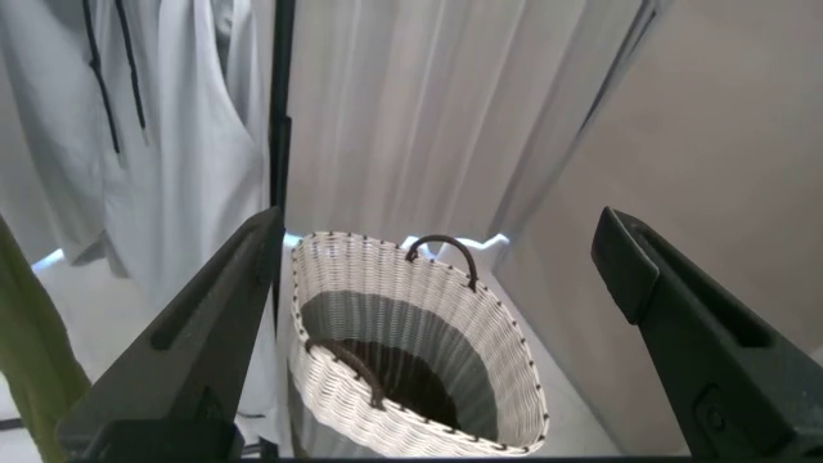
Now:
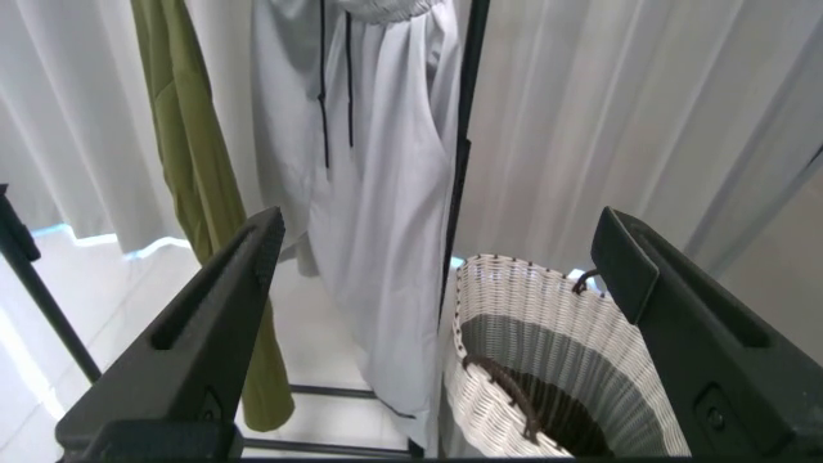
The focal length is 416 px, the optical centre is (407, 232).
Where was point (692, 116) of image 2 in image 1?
[496, 91]
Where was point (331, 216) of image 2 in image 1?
[128, 209]
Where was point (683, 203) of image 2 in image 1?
[494, 169]
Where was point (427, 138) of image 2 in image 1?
[226, 119]
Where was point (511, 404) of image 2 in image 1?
[356, 378]
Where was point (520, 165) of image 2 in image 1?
[349, 137]
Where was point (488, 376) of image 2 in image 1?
[331, 355]
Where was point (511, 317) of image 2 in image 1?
[351, 290]
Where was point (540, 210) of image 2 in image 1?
[373, 181]
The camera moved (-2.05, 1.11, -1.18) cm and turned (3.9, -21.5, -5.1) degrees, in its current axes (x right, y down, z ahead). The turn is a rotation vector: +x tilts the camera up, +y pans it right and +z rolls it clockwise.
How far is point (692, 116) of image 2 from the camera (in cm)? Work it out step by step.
Match in image 1: (496, 91)
Lens distortion: small
Without the rotation = (496, 91) rotated by (-3.9, 21.5, 5.1) degrees = (693, 118)
Parallax in y = 118 - 116 = 2 px, too small to triangulate
Depth by eye ≈ 109.9 cm
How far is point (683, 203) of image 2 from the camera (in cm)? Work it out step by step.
Match in image 1: (494, 169)
Lens distortion: small
Without the rotation = (494, 169) rotated by (-3.9, 21.5, 5.1) degrees = (684, 207)
Parallax in y = 207 - 203 = 4 px, too small to triangulate
Depth by eye ≈ 124.6 cm
